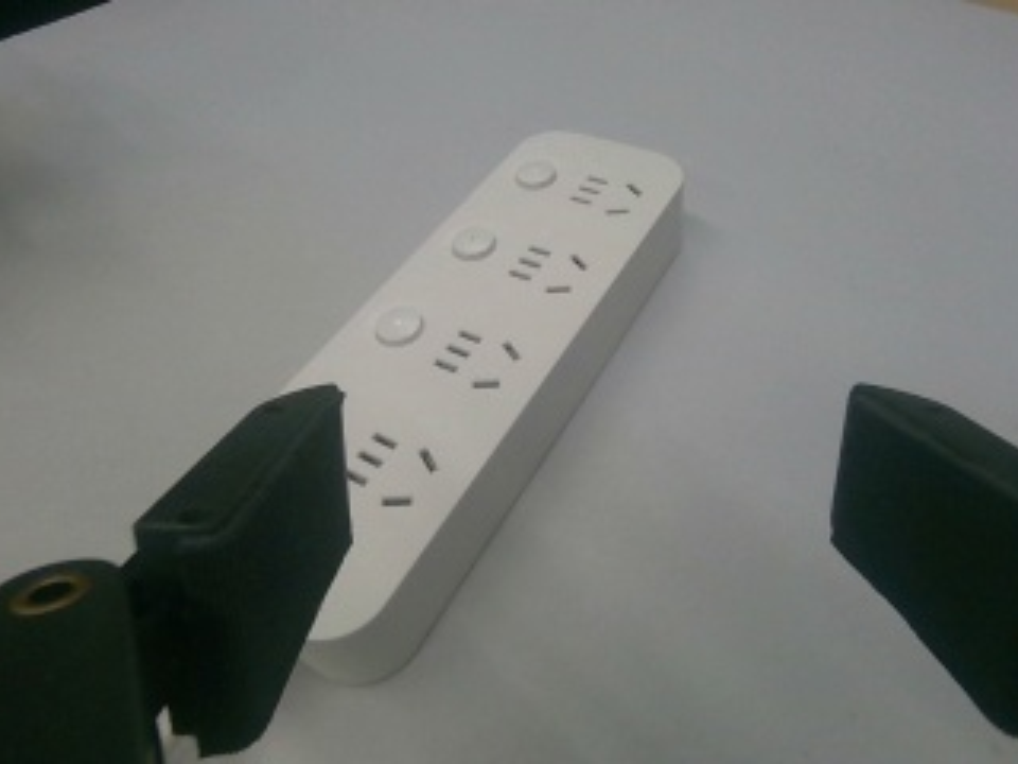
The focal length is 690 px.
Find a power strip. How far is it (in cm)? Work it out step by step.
Location: (466, 358)
Opposite edges: (350, 320), (546, 450)
Span in the image = sqrt((546 - 350)^2 + (450 - 320)^2) = 235 px
Real span: about 7.3 cm
Depth = focal length * real span / span in the image = 690 * 7.3 / 235 = 21.4 cm
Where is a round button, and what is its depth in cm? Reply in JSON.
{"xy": [399, 326], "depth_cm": 21.1}
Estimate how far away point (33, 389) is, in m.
0.255
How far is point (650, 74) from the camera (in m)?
0.356
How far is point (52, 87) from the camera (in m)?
0.413
